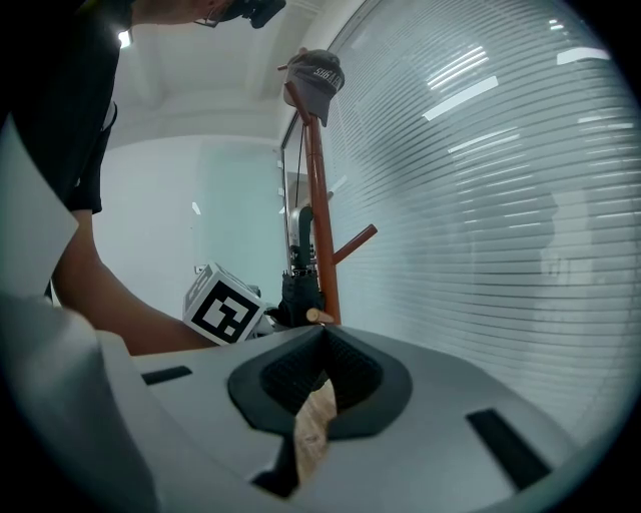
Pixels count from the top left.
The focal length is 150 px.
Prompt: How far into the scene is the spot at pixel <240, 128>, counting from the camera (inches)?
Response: 51.8 inches

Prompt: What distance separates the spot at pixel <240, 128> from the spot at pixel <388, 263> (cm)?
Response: 205.1 centimeters

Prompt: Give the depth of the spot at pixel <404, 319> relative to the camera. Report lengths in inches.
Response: 15.6 inches

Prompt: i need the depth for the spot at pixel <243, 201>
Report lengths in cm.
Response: 132.4 centimeters

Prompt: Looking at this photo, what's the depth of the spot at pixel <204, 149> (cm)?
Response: 113.3 centimeters

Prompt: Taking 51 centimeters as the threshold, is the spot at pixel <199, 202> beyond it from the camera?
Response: Yes

